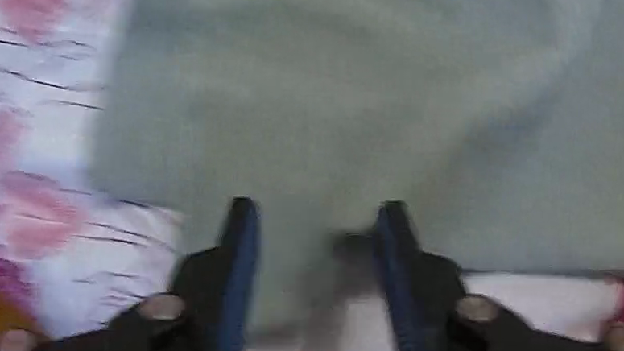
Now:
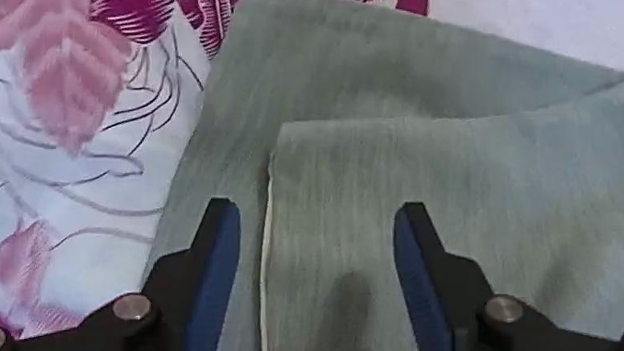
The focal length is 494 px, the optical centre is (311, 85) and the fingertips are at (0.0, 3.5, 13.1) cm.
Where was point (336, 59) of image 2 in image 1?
out of view
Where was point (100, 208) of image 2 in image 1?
[61, 88]
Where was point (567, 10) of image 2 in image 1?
out of view
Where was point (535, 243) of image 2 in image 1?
[429, 85]
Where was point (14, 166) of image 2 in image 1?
out of view
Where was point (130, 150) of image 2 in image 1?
[81, 38]
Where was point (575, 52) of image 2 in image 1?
out of view
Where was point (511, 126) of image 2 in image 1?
out of view
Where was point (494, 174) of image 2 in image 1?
[385, 29]
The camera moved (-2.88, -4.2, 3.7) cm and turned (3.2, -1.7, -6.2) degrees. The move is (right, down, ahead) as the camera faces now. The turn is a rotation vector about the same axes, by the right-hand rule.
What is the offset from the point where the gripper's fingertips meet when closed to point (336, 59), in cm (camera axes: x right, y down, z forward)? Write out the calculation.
In image 1: out of view, so can't triangulate
Depth by eye ≈ 17.5 cm
Right of the camera = (x − centre x) × depth / focal length = (336 − 311) × 17.5 / 494 = 0.9 cm
Down from the camera = (y − centre y) × depth / focal length = (59 − 85) × 17.5 / 494 = -0.9 cm
From the fingertips = (right, down, depth) − fingertips = (0.9, -0.9, 17.5) − (0.0, 3.5, 13.1) = (0.9, -4.4, 4.4) cm
Between the fingers? no
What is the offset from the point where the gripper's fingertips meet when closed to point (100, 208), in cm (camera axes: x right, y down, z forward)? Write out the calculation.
In image 1: (61, 88)
Lens distortion: too large to triangulate
Depth by eye ≈ 15.6 cm
Right of the camera ≈ -7.3 cm
Down from the camera ≈ 4.3 cm
From the fingertips = (right, down, depth) − fingertips = (-7.3, 4.3, 15.6) − (0.0, 3.5, 13.1) = (-7.3, 0.8, 2.5) cm
Between the fingers? no
